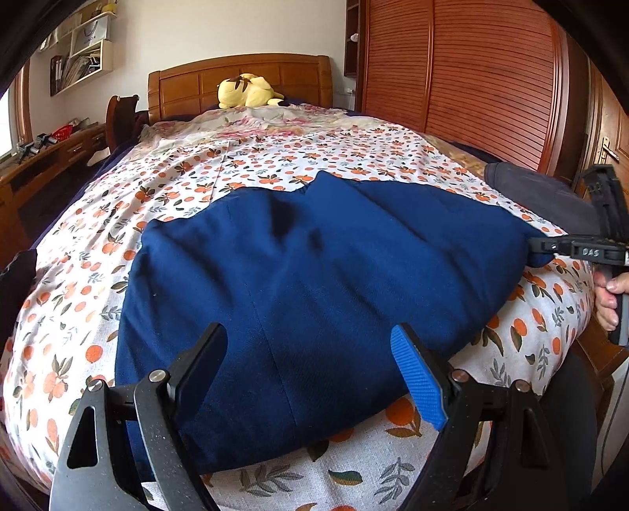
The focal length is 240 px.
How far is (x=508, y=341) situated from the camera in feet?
0.503

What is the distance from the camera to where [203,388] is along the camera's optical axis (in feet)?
0.256

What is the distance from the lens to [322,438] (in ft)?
0.352

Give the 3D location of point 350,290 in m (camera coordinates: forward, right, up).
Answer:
(0.171, 0.030, -0.019)

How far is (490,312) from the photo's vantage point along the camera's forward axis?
151 mm

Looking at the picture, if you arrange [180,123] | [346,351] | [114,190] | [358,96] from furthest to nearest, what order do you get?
[358,96] → [180,123] → [114,190] → [346,351]

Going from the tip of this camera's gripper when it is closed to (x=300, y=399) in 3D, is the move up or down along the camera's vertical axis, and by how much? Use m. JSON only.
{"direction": "down", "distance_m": 0.034}

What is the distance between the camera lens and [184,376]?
6.8 centimetres

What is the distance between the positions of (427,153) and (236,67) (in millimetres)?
1548

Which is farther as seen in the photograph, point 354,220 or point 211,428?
point 354,220

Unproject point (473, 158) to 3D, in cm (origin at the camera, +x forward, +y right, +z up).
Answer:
(58.7, 52.2, 33.4)

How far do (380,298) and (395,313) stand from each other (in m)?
0.016

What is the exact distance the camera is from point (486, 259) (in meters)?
0.173

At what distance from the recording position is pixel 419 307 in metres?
0.154

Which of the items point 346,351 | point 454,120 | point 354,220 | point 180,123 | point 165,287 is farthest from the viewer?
point 180,123

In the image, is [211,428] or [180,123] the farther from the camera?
[180,123]

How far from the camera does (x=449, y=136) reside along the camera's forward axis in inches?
33.42

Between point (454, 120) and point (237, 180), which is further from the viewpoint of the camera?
point (454, 120)

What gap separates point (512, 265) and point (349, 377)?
0.620ft

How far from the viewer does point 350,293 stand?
16.9 cm

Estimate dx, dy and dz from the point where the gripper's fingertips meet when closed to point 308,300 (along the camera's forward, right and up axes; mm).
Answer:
(33, 0, 10)

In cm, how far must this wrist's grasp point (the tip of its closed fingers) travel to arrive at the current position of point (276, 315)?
2.9

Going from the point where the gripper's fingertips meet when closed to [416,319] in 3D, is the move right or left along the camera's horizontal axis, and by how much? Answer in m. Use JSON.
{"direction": "right", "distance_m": 0.072}

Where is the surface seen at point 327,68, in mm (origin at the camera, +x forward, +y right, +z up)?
(1482, 151, 1568)

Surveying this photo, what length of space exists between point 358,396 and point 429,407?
0.055 metres

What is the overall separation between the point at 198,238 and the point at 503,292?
1.005 feet

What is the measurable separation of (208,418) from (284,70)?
2013 millimetres
